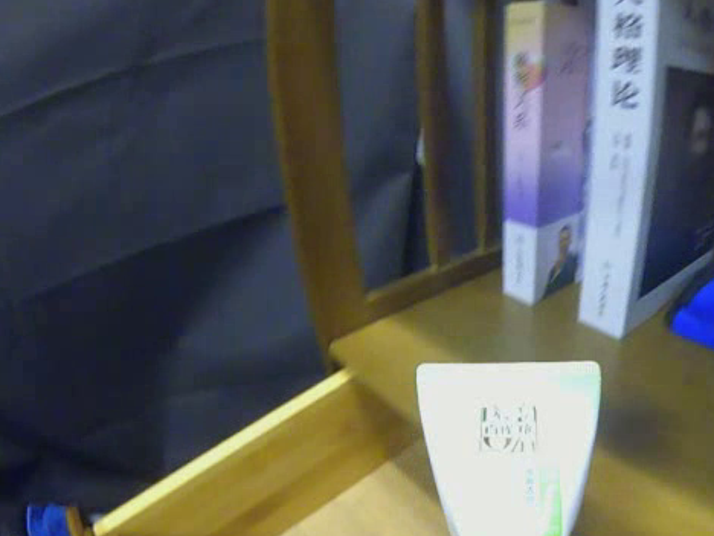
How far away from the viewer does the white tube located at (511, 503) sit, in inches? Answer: Looks like 4.5 inches.
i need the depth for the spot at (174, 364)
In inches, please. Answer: Somewhere near 34.3 inches.
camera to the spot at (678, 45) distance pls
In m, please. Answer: Somewhere near 0.207 meters.
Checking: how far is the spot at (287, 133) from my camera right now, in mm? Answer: About 272 millimeters from the camera.
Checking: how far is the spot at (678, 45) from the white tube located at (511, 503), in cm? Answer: Looks like 26.7 centimeters.
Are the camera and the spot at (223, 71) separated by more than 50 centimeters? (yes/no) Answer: Yes
